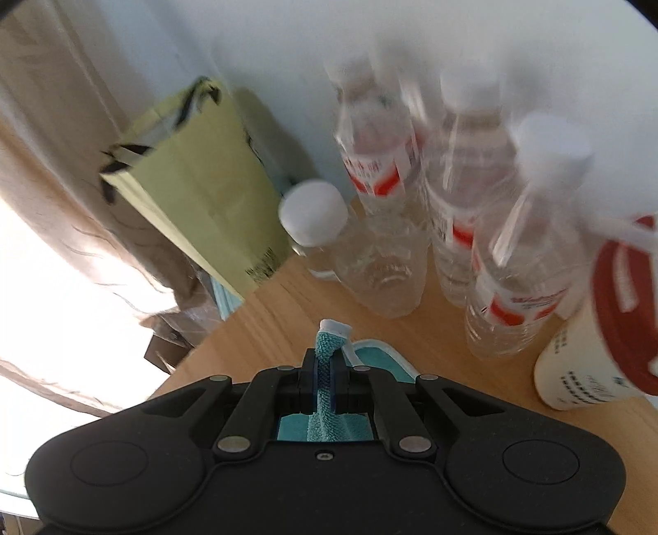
- Estimate how far from the lens the surface at (555, 141) is. Report lengths in m.
= 0.082
- For the log: distance between the surface at (235, 202) and the surface at (199, 89) (m)?
= 0.234
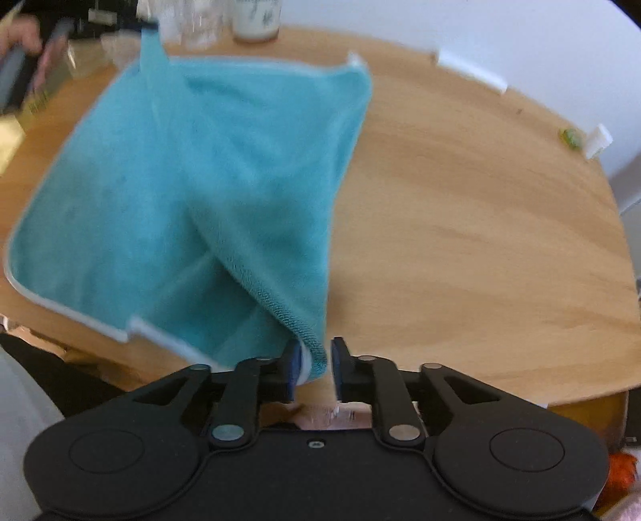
- Estimate how far from the lens the surface at (229, 99) is. Report lengths in m.
= 0.251
- For the log: distance between the surface at (380, 80) and the surface at (184, 331) (m)?
= 0.344
